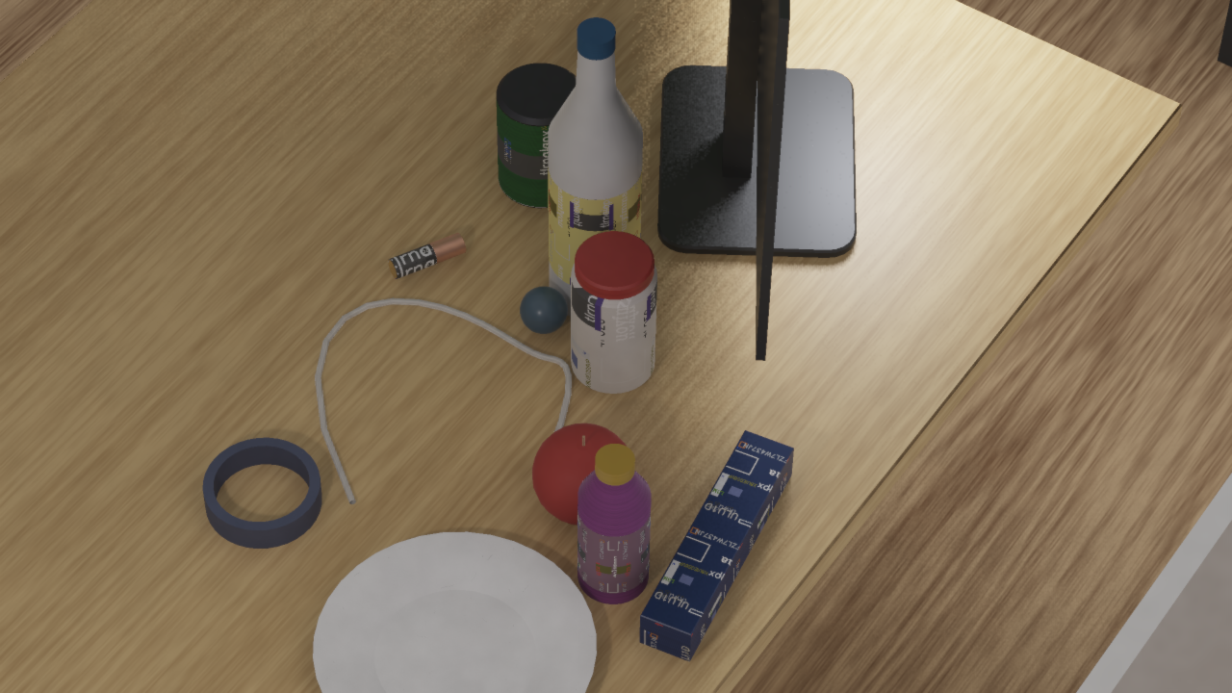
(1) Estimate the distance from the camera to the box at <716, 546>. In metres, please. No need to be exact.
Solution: 2.5 m
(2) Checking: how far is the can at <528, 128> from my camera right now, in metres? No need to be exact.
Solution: 2.7 m
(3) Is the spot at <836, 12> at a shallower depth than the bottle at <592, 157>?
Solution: nope
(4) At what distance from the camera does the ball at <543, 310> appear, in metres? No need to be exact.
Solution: 2.7 m
